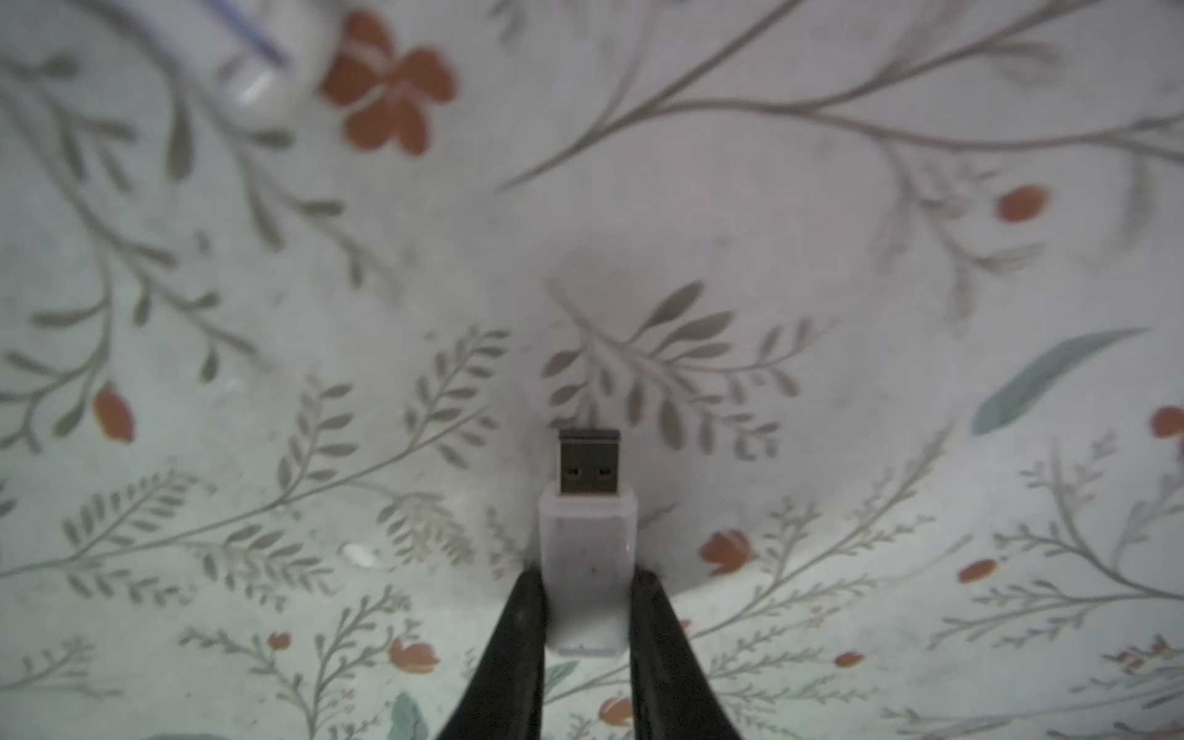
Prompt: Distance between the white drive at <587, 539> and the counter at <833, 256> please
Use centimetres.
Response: 6.7

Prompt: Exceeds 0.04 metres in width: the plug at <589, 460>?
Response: No

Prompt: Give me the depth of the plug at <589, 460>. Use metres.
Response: 0.083

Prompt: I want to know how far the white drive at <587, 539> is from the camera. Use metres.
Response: 0.084

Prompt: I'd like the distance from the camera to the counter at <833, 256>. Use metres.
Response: 0.072

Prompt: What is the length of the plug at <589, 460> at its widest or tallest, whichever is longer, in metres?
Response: 0.051

